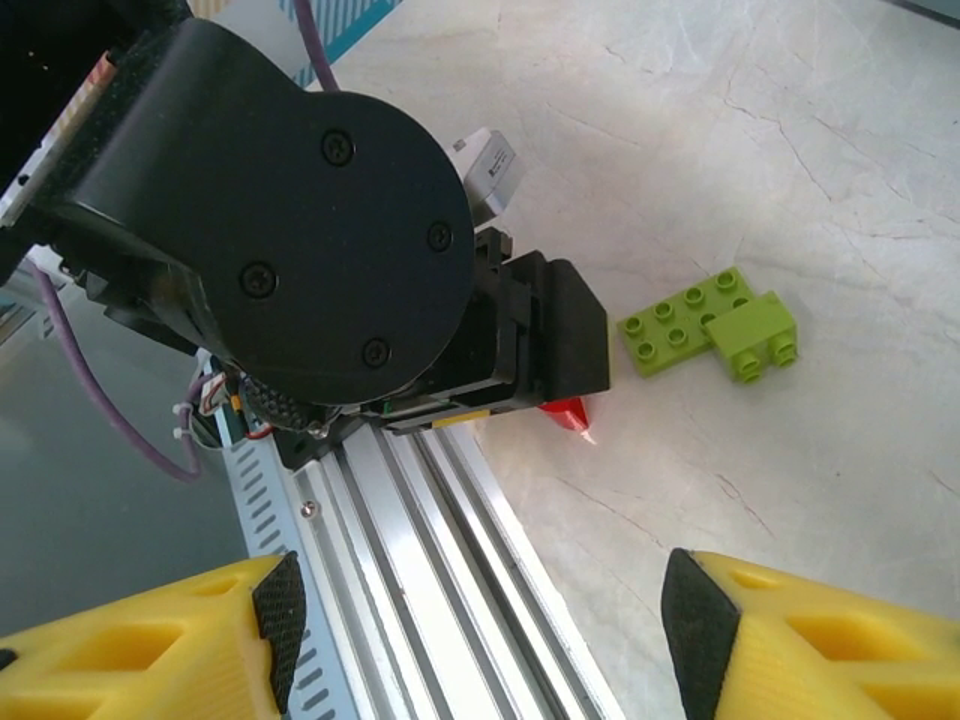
Would the gripper still be short of the aluminium rail at <435, 555> after advancing 10 in in the direction it points? (yes/no)

No

How far must the end effector move forward until its tips are level with the green legos at <705, 323>? I need it in inches. Roughly is fine.

8

